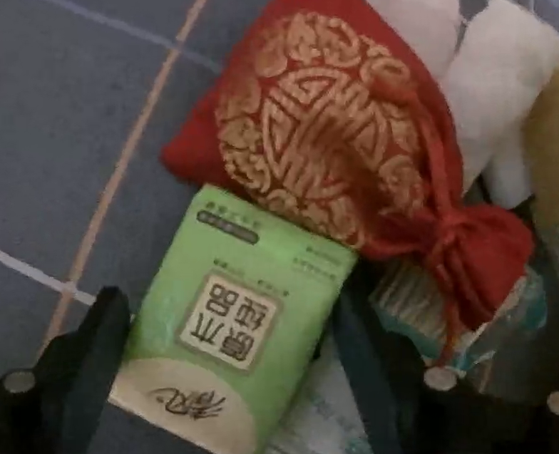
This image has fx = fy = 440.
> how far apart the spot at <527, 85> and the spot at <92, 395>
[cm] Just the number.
15.7
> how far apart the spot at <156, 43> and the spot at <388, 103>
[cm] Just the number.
8.7
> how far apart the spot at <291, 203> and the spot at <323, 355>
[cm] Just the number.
4.3
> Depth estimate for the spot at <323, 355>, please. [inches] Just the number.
4.7
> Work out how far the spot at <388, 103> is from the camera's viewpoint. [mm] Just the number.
109
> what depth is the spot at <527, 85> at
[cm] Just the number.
12.6
